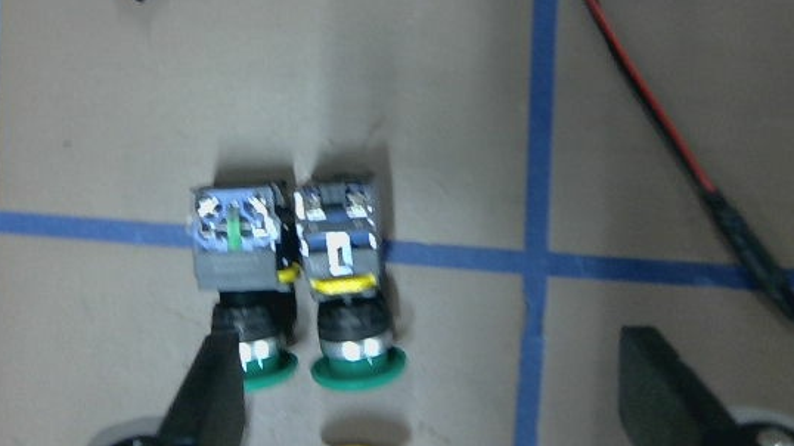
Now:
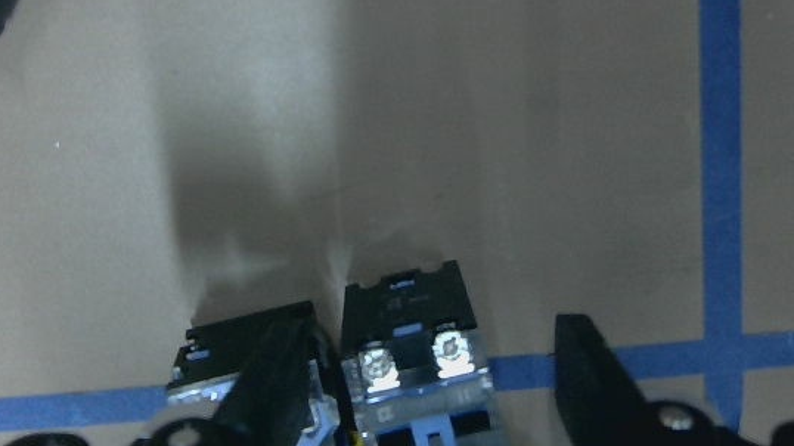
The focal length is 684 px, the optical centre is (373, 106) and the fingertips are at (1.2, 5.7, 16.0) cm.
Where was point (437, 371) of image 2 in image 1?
[347, 209]
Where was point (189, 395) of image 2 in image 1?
[202, 196]
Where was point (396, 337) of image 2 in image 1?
[327, 188]
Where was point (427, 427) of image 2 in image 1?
[336, 243]
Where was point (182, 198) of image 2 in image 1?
[224, 110]
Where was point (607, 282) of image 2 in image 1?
[466, 202]
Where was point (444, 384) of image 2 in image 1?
[349, 217]
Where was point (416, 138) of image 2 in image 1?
[363, 95]
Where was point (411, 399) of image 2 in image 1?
[329, 224]
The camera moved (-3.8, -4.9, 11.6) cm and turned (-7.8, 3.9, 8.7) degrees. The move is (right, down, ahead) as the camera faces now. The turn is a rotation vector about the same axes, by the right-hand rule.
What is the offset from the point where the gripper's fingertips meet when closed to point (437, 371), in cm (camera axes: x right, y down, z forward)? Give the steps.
In image 1: (347, 209)
Lens distortion: small
Corrected for the turn = (347, 209) rotated by (7.8, -3.9, -8.7) degrees = (310, 122)
Shift in y = 122 - 371 = -249 px
Pixels from centre = 122 - 106 = 16 px
Depth = (focal length · move down - pixels from centre · move ahead) / shift = (684 · (-4.9) - 16 · 11.6) / (-249) = (-3351.6 - 185.6) / (-249) = -3537.2 / (-249) = 14.2 cm
Right of the camera = (x - centre x) · depth / focal length = (437 - 373) · 14.2 / 684 = 1.3 cm
Down from the camera = (y - centre y) · depth / focal length = (371 - 106) · 14.2 / 684 = 5.5 cm
From the fingertips = (right, down, depth) - fingertips = (1.3, 5.5, 14.2) - (1.2, 5.7, 16.0) = (0.1, -0.2, -1.8) cm
If I closed now, would that point be between the fingertips? yes
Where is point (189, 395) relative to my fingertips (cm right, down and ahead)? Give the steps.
In image 1: (202, 196)
Lens distortion: small
Corrected for the turn = (202, 196) rotated by (7.8, -3.9, -8.7) degrees = (163, 132)
Shift in y = 132 - 395 = -263 px
Pixels from centre = 132 - 106 = 26 px
Depth = (focal length · move down - pixels from centre · move ahead) / shift = (684 · (-4.9) - 26 · 11.6) / (-263) = (-3351.6 - 301.6) / (-263) = -3653.2 / (-263) = 13.9 cm
Right of the camera = (x - centre x) · depth / focal length = (189 - 373) · 13.9 / 684 = -3.7 cm
Down from the camera = (y - centre y) · depth / focal length = (395 - 106) · 13.9 / 684 = 5.9 cm
From the fingertips = (right, down, depth) - fingertips = (-3.7, 5.9, 13.9) - (1.2, 5.7, 16.0) = (-4.9, 0.2, -2.1) cm
If I closed now, would that point be between the fingertips? maybe
